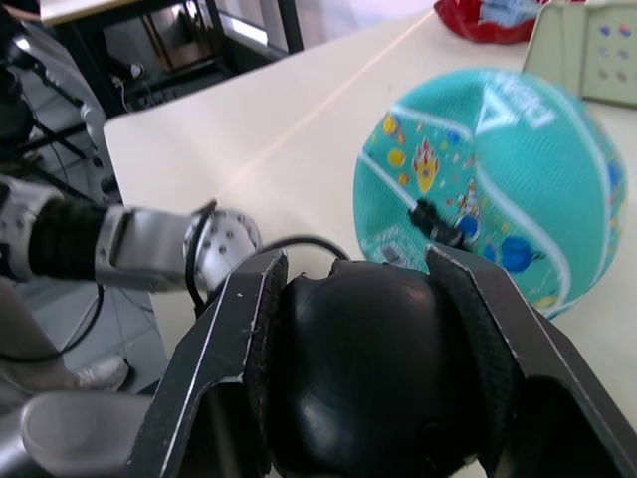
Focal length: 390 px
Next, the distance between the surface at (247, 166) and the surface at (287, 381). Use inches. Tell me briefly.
They're about 18.0 inches apart.
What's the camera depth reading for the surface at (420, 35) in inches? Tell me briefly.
Depth: 27.7 inches.
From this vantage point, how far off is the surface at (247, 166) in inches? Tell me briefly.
19.7 inches.
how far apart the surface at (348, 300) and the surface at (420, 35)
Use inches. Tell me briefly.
About 29.7 inches, straight-line.
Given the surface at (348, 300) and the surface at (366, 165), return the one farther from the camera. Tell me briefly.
The farther one is the surface at (366, 165).
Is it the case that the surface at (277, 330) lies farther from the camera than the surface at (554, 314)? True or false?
false
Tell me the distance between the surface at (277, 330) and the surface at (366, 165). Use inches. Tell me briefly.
It's about 9.4 inches.
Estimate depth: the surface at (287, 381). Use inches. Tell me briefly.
2.7 inches.
